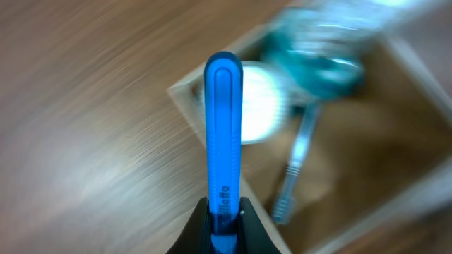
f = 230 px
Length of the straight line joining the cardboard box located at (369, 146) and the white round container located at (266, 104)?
16 cm.

